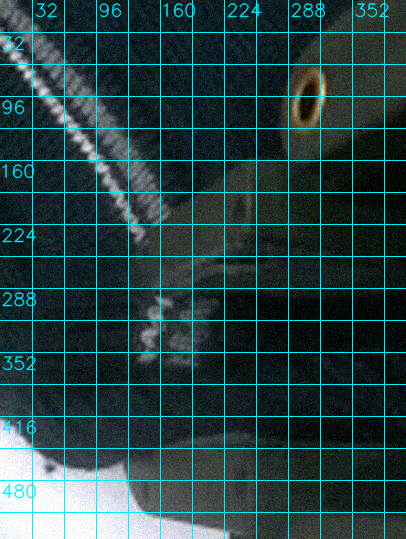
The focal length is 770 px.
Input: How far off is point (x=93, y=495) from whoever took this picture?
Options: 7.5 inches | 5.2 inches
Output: 5.2 inches
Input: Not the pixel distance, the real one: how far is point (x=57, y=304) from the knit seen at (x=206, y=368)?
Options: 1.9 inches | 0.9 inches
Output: 0.9 inches
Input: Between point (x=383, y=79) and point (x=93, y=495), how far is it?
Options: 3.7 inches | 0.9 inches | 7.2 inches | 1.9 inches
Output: 3.7 inches
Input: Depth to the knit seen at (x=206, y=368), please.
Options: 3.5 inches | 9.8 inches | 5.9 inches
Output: 3.5 inches
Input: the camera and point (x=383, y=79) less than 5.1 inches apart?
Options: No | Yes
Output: Yes
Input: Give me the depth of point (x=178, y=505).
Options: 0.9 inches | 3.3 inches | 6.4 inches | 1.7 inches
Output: 3.3 inches
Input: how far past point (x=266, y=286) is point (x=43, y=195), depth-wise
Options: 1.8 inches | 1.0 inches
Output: 1.0 inches
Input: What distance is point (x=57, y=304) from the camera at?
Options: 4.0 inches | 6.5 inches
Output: 4.0 inches
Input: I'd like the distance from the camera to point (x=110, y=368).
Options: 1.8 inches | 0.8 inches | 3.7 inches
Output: 3.7 inches
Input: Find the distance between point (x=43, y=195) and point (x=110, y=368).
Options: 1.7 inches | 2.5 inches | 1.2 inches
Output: 1.2 inches
